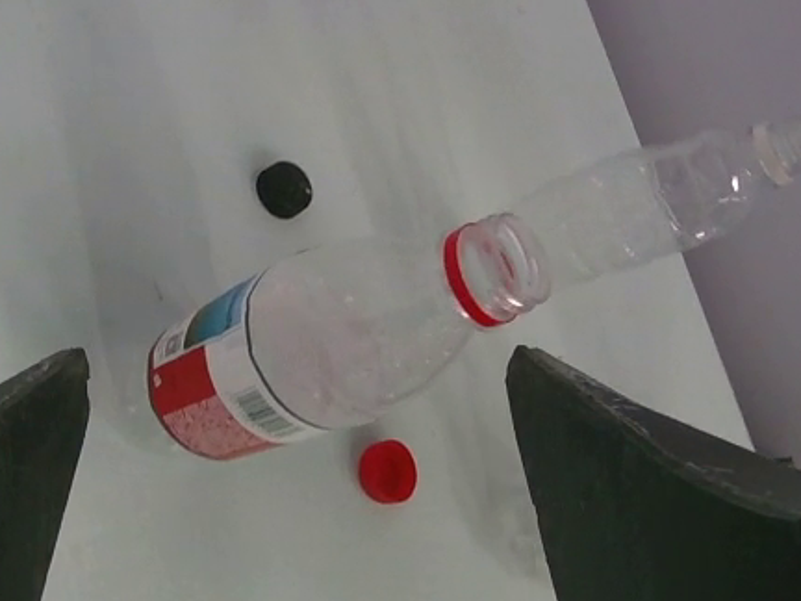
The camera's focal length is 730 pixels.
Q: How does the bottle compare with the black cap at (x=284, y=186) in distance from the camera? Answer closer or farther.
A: closer
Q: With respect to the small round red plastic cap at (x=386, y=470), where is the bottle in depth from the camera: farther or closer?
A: closer
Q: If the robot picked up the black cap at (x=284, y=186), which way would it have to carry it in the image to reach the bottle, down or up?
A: down
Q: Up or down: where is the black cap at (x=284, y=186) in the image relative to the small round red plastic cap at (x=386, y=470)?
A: up
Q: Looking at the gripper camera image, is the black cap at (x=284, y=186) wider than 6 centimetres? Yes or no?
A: no
